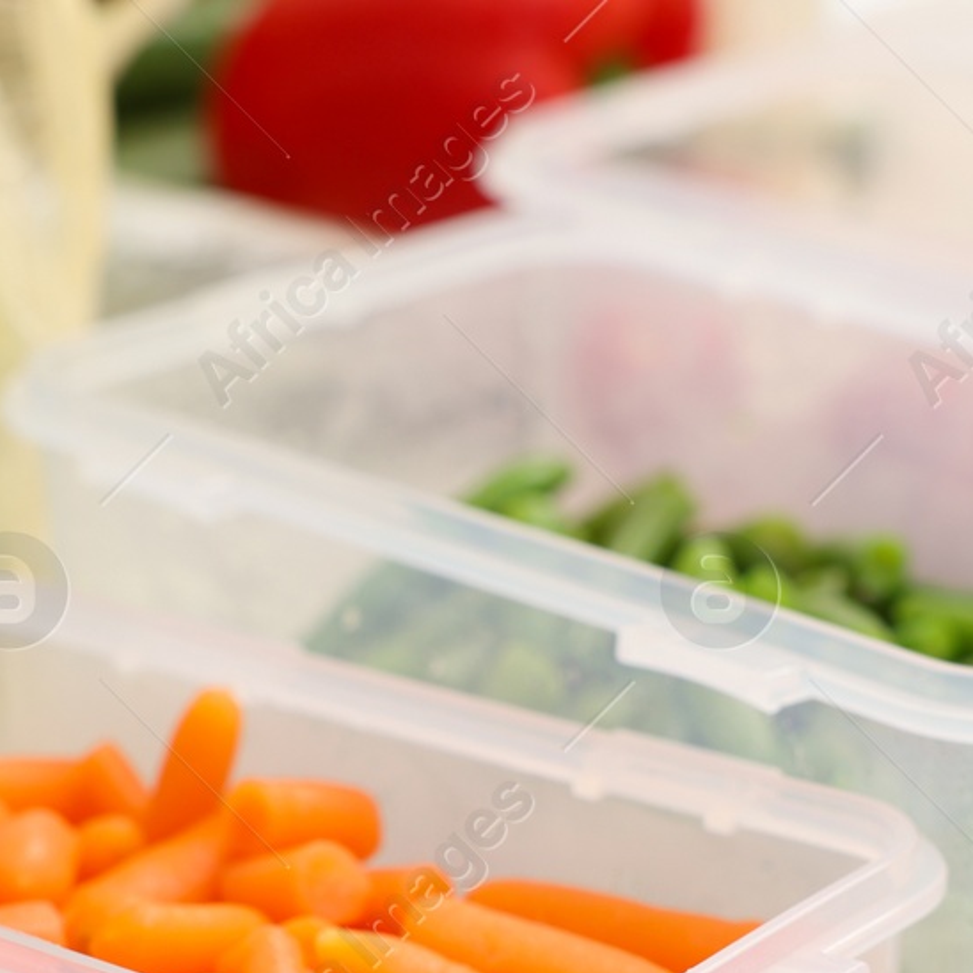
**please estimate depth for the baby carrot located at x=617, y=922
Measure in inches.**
17.2 inches

